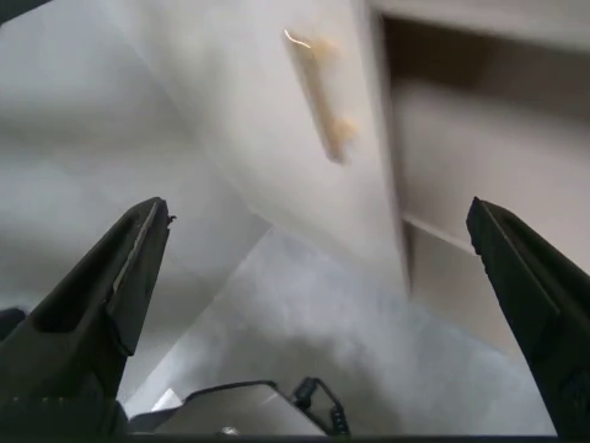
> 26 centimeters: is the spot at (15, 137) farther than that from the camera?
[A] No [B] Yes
B
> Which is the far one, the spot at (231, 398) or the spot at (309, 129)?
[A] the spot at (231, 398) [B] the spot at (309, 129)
A
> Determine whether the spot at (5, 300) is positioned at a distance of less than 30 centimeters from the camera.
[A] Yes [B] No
B
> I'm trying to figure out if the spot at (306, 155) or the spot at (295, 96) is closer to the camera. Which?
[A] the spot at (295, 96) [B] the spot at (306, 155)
A
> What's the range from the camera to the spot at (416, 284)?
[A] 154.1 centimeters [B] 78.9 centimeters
B
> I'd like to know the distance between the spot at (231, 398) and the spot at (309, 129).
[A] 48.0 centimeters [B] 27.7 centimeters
A
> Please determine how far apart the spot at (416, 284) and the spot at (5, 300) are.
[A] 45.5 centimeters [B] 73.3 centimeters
B
